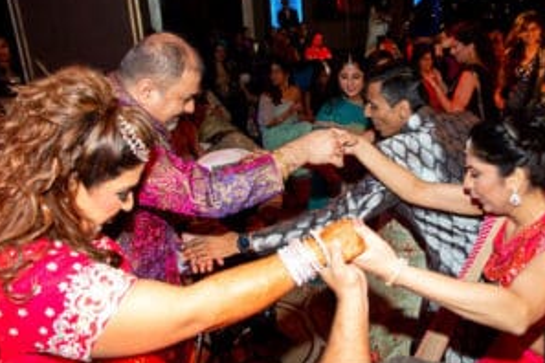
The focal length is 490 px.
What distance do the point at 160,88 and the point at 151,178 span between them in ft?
1.63

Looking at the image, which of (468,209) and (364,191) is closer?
(468,209)

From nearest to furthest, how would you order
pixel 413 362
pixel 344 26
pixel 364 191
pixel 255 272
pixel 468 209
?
1. pixel 413 362
2. pixel 255 272
3. pixel 468 209
4. pixel 364 191
5. pixel 344 26

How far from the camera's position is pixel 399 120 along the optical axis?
2.72 metres

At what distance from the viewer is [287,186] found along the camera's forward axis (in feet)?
20.7

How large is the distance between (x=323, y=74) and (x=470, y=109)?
2152 millimetres

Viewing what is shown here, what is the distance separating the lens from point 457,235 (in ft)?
8.37

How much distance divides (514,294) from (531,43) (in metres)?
4.93

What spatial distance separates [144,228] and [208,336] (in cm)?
165

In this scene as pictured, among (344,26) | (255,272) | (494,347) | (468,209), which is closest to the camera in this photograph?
(255,272)

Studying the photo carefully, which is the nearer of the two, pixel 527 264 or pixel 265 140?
pixel 527 264

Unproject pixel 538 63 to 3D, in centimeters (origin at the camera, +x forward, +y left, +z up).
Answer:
(536, -310, 138)

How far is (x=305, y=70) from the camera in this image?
7.79 metres

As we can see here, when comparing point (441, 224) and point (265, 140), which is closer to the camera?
point (441, 224)

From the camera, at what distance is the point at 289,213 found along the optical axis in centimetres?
564

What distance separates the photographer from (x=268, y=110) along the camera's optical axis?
237 inches

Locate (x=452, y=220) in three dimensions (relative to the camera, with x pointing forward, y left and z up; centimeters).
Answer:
(253, -96, -21)

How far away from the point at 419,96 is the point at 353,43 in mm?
11181

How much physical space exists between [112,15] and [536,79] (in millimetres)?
5740

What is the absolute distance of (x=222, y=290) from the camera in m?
1.33

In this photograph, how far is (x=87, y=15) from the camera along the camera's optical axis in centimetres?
718

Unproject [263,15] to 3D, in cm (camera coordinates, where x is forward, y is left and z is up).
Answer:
(1243, 17, 419)

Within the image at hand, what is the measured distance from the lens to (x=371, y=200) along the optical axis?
107 inches
